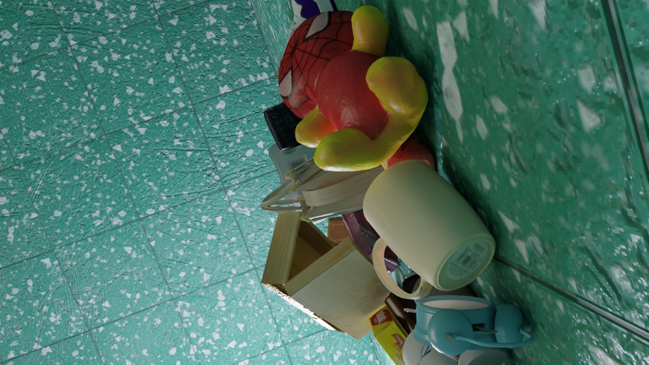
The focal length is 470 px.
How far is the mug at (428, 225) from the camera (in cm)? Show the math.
Opposite edges: (376, 177), (480, 274)
Physical size ≈ 12.9 cm
Size in the image = √((480 - 376)² + (274 - 177)²) = 142 px
Depth = focal length × physical size / size in the image = 470 × 12.9 / 142 = 42.7 cm
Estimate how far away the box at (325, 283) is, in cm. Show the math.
Opposite edges: (269, 245), (384, 305)
Physical size ≈ 21.7 cm
Size in the image = √((384 - 269)² + (305 - 245)²) = 130 px
Depth = focal length × physical size / size in the image = 470 × 21.7 / 130 = 78.5 cm
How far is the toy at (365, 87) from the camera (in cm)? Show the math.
Opposite edges: (364, 5), (364, 170)
Physical size ≈ 17.0 cm
Size in the image = 170 - 5 = 165 px
Depth = focal length × physical size / size in the image = 470 × 17.0 / 165 = 48.4 cm
